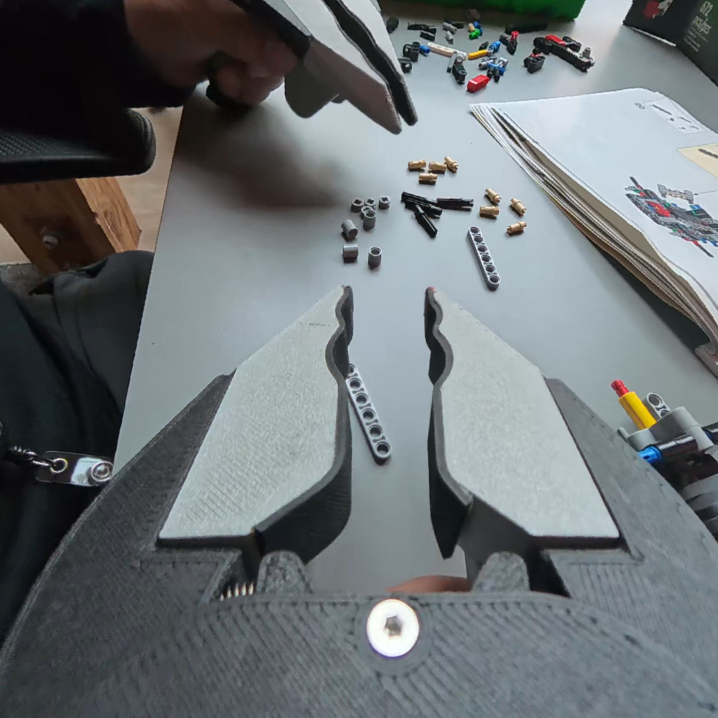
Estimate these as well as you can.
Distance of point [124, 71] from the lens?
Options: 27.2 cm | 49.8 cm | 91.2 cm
27.2 cm
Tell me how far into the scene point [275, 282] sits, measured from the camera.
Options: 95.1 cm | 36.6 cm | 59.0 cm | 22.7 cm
22.7 cm
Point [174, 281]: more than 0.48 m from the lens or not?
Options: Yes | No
No
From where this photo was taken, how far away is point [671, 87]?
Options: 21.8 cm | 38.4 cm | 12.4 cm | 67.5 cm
38.4 cm
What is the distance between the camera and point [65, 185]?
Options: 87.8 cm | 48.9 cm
87.8 cm
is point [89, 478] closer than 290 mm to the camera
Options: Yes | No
Yes
